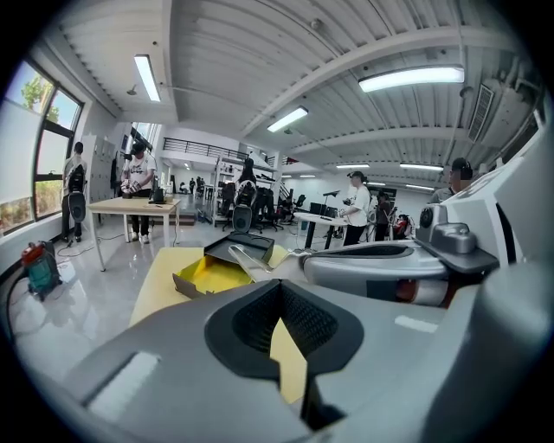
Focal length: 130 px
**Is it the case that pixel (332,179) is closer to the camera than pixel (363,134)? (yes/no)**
no

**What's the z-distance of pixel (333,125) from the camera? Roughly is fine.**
25 feet

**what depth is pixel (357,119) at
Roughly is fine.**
21 feet

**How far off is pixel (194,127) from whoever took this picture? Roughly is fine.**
24 feet

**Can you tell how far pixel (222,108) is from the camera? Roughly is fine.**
21 feet

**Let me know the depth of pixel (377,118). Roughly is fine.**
18 feet

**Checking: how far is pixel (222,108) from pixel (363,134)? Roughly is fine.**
32 feet

